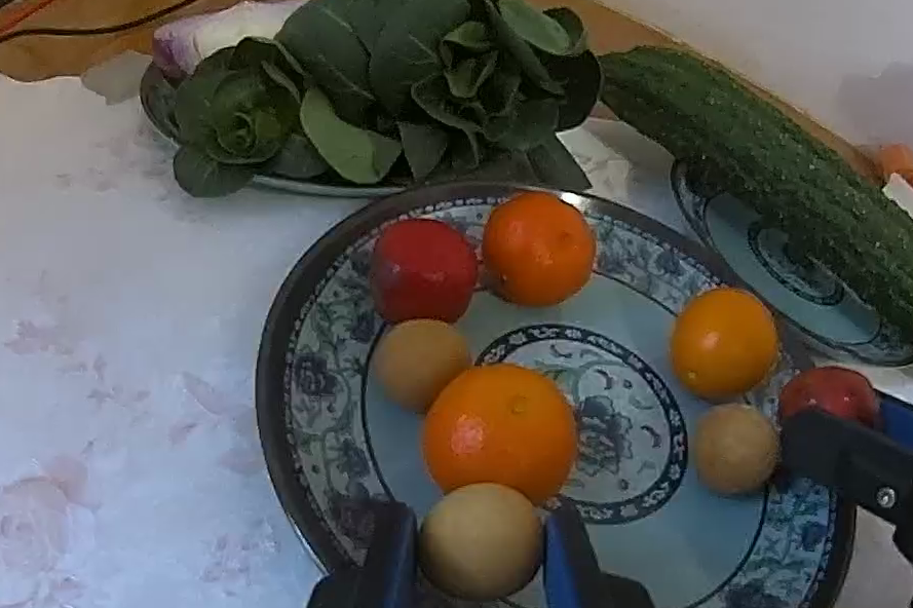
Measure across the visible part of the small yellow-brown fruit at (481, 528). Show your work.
Actual size ≈ 2.2 cm
Edge pixels: (479, 601), (483, 484)
Size in the image = √((483 - 479)² + (601 - 484)²) = 117 px
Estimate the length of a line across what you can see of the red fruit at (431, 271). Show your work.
Actual size ≈ 3.0 cm
Edge pixels: (370, 271), (480, 271)
Size in the image = 480 - 370 = 110 px
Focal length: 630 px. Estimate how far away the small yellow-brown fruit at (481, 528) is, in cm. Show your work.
Distance = focal length · actual size / size in the image = 630 · 2.2 / 117 = 11.8 cm
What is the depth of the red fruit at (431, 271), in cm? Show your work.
Distance = focal length · actual size / size in the image = 630 · 3.0 / 110 = 17.2 cm
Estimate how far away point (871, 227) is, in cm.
21.7
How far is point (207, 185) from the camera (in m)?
0.19
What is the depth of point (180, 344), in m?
0.16
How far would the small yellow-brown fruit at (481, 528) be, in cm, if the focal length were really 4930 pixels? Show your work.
Distance = focal length · actual size / size in the image = 4930 · 2.2 / 117 = 92.7 cm
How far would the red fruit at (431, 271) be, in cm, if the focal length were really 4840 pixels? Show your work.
Distance = focal length · actual size / size in the image = 4840 · 3.0 / 110 = 132.0 cm
